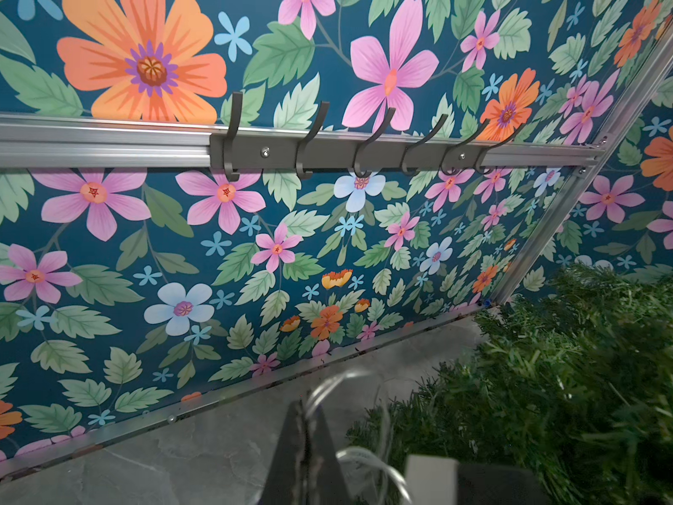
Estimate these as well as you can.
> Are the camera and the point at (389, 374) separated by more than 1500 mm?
No.
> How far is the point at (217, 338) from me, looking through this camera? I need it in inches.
Around 16.9 in.
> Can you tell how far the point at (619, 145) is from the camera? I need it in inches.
Around 26.5 in.
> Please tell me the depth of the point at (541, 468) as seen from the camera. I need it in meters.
Around 0.191 m.
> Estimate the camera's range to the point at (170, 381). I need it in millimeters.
Around 422 mm.
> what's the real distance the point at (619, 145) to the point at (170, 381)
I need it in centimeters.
Around 99.0 cm.
